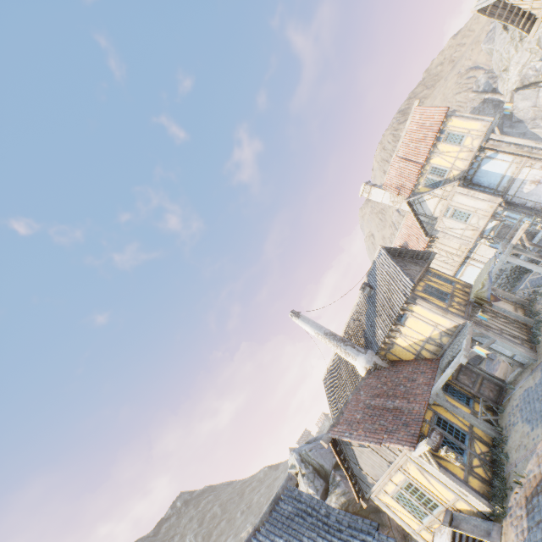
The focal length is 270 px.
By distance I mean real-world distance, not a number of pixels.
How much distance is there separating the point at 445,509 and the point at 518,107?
59.3 metres

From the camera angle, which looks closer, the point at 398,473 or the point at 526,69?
the point at 398,473

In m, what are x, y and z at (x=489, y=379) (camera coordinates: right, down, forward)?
(11.11, 5.52, 13.75)

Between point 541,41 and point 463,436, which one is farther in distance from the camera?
point 541,41

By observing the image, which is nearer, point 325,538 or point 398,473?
point 325,538

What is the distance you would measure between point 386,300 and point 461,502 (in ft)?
31.0

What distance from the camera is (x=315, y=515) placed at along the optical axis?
8461 mm

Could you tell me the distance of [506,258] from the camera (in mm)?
14297

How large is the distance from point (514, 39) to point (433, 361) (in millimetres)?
56794

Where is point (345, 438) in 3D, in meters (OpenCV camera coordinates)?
(3.30, 7.36, 11.93)

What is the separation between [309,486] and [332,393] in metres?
6.71

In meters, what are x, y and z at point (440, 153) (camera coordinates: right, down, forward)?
(13.32, -9.20, 21.27)

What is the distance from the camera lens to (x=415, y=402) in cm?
1241

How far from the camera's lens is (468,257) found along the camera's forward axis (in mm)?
23406

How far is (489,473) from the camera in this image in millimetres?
10383

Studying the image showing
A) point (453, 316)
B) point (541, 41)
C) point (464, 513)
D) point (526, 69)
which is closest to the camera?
point (464, 513)

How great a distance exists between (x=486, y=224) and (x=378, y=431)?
18071 mm

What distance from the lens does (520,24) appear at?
1463cm

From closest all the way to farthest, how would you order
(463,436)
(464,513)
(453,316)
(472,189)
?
1. (464,513)
2. (463,436)
3. (453,316)
4. (472,189)

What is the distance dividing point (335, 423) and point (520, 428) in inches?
284

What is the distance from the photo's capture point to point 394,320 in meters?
15.5

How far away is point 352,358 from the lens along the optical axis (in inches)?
682

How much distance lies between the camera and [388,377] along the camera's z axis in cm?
1537
